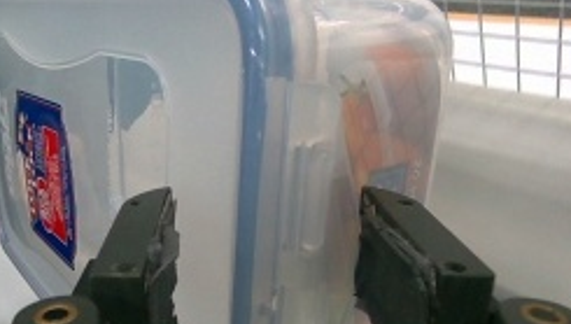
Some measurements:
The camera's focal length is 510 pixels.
The spot at pixel column 383, row 292 has a depth from the camera of 3.5 in.
The camera sees the spot at pixel column 339, row 152 at a depth of 3.8 in.
Looking through the camera, the spot at pixel column 241, row 220 is about 3.4 in away.
The depth of the spot at pixel column 36, row 131 is 7.7 in.
From the lens, the spot at pixel column 311, row 313 is about 3.9 in away.
In this photo, of the spot at pixel column 474, row 80 and the spot at pixel column 115, row 134, the one closer to the camera is the spot at pixel column 115, row 134.
